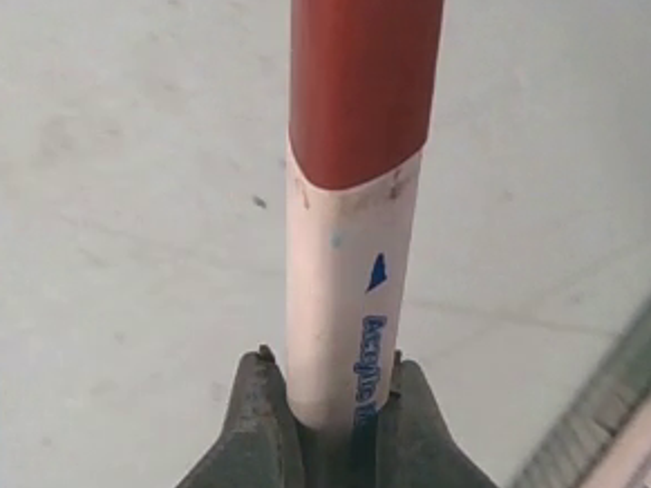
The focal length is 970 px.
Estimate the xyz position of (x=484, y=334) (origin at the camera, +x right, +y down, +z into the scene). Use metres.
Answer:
(0.050, 0.029, 0.304)

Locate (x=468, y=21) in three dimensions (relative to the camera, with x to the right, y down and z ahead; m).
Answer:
(0.044, -0.068, 0.296)

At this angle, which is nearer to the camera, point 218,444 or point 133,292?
point 218,444

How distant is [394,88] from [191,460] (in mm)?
255

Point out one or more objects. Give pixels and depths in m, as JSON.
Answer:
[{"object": "marker", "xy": [361, 63], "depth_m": 0.076}]

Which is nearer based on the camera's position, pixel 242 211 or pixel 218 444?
pixel 218 444

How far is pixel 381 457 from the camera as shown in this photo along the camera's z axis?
0.338ft

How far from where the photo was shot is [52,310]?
1.028 ft

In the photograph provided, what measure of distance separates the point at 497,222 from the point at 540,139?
2.9 centimetres

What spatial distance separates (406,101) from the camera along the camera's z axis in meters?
0.079

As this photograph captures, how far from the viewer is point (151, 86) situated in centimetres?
30.5

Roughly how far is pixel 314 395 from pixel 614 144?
0.212 m

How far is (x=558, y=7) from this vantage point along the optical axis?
0.964ft

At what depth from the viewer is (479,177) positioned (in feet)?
0.983

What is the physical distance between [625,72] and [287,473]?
23.0 centimetres

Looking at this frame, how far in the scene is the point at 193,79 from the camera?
0.304 metres

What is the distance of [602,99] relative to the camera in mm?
295

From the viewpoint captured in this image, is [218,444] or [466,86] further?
[466,86]
